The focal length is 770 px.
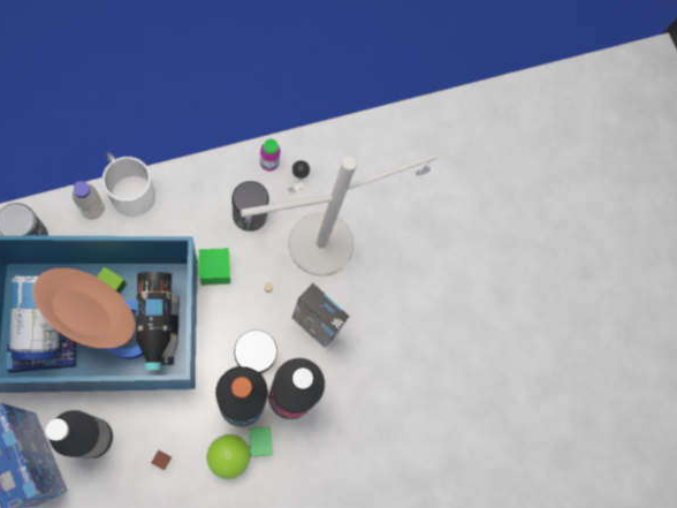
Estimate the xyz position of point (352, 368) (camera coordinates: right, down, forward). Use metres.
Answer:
(0.029, 0.228, 1.551)

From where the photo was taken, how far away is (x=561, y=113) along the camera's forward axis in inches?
69.52

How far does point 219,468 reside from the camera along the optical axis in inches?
55.24

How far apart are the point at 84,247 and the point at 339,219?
513 mm

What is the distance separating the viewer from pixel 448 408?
61.11 inches

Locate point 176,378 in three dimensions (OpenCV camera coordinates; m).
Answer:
(-0.280, 0.215, 1.338)

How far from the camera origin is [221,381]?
4.167 ft

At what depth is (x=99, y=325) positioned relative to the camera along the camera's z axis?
140.2 cm

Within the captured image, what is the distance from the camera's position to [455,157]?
1.704 meters

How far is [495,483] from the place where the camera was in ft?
4.999

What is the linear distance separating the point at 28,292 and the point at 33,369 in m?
0.167

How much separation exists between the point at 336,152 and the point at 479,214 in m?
0.337

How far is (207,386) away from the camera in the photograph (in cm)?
150.7

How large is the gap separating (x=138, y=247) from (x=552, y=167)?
0.914 meters

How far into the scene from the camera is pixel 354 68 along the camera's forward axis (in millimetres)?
2641

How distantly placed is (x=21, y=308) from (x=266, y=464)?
538 millimetres

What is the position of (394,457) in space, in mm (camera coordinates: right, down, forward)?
(109, 398, 1513)
